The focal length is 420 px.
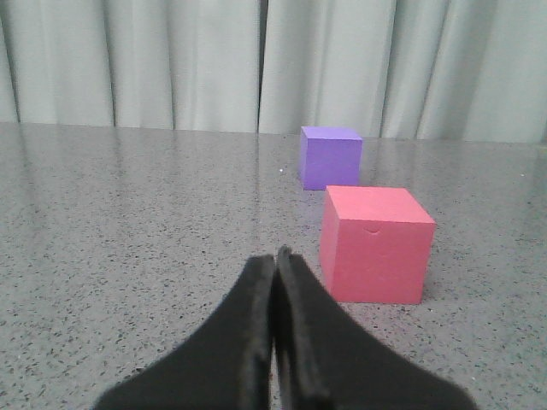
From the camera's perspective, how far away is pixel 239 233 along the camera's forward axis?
361mm

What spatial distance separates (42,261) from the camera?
306 millimetres

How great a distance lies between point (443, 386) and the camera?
6.2cm

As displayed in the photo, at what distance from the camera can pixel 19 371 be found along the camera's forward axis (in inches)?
8.25

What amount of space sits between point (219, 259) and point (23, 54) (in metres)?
0.562

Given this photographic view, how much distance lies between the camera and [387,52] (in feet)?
2.209

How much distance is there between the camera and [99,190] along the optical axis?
441 mm

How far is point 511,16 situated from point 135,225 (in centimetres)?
65.5

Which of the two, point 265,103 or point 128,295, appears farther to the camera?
point 265,103

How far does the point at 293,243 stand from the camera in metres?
0.349

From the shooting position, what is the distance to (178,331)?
0.242 meters

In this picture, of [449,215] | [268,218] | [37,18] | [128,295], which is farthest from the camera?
[37,18]

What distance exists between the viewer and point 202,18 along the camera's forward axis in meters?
0.651

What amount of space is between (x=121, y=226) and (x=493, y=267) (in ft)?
1.004

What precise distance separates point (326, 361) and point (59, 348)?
0.209 m

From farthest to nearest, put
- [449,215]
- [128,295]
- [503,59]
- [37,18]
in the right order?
1. [503,59]
2. [37,18]
3. [449,215]
4. [128,295]

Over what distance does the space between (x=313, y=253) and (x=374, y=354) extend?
266 millimetres

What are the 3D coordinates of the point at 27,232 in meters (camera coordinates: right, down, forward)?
(-0.202, 0.038, 0.347)

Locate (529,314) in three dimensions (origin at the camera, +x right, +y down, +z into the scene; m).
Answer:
(0.165, 0.083, 0.273)

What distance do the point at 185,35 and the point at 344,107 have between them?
28.1cm

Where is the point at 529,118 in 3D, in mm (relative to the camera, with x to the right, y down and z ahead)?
(442, -117, 732)

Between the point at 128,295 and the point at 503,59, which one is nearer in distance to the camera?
the point at 128,295
